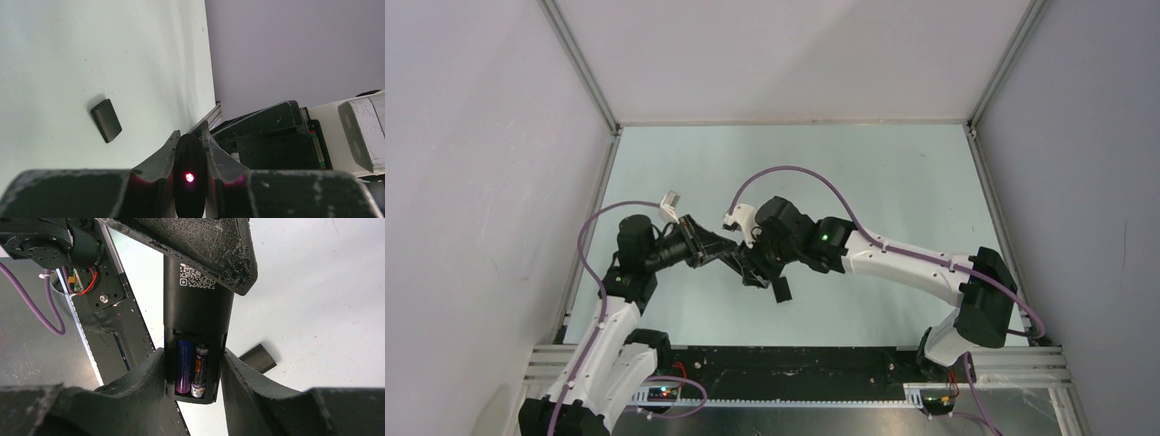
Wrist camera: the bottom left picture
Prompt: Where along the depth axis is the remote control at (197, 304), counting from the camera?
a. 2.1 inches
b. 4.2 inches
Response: b

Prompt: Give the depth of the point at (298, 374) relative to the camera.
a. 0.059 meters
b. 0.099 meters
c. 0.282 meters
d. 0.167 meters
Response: c

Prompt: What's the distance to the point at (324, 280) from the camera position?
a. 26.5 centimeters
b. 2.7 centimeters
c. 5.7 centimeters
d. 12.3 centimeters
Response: a

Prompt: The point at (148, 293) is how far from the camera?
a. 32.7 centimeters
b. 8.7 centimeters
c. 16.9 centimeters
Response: a

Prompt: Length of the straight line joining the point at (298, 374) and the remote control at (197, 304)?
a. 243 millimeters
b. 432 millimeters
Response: a

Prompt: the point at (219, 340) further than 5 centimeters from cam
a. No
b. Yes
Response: b

